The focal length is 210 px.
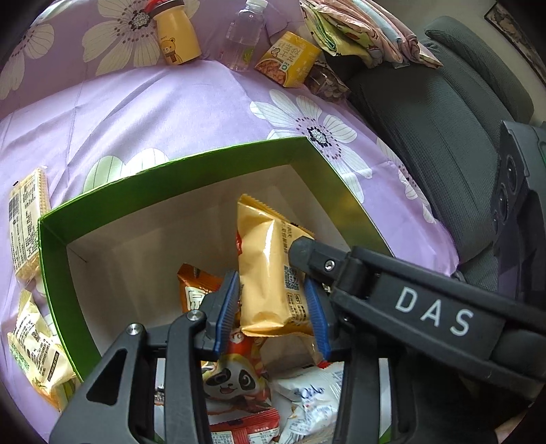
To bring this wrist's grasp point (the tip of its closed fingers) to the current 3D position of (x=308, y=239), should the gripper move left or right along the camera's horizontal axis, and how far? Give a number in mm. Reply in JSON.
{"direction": "right", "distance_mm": 19}

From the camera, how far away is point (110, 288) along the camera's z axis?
4.53 inches

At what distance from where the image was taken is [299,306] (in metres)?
0.103

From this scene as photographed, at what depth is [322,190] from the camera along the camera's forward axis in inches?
6.88

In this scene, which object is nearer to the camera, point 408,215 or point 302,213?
point 302,213

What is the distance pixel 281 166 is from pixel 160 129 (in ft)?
0.476

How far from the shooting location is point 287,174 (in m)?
0.198

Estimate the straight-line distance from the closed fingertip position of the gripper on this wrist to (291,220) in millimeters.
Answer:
90

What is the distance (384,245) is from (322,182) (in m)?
0.073

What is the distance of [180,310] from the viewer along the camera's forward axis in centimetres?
13.3

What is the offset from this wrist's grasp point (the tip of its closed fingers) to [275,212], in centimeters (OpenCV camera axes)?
(0.1, -4.1, 0.4)

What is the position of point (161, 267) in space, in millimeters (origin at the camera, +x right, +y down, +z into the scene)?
(-85, 33, 141)

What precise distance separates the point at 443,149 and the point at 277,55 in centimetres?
48.3

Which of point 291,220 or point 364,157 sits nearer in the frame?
point 291,220

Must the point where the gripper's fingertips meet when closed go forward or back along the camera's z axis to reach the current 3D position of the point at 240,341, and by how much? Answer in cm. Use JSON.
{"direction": "back", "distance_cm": 3.0}

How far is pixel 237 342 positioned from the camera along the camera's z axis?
9.9cm

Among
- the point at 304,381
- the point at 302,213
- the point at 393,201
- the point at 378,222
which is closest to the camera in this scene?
the point at 304,381

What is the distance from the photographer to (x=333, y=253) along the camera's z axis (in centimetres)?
9.5

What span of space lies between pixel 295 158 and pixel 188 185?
98mm

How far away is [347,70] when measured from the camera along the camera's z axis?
0.504 meters

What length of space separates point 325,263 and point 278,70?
415 millimetres

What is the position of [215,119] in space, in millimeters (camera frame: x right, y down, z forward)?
(-73, -131, 234)

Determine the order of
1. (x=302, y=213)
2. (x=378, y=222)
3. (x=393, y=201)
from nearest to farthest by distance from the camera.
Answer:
(x=302, y=213)
(x=378, y=222)
(x=393, y=201)

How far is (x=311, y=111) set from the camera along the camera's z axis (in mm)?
369

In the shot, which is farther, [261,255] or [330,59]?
[330,59]

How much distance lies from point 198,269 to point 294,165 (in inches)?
4.82

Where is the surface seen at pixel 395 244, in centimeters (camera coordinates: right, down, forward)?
(19.7, 3.3, 29.7)
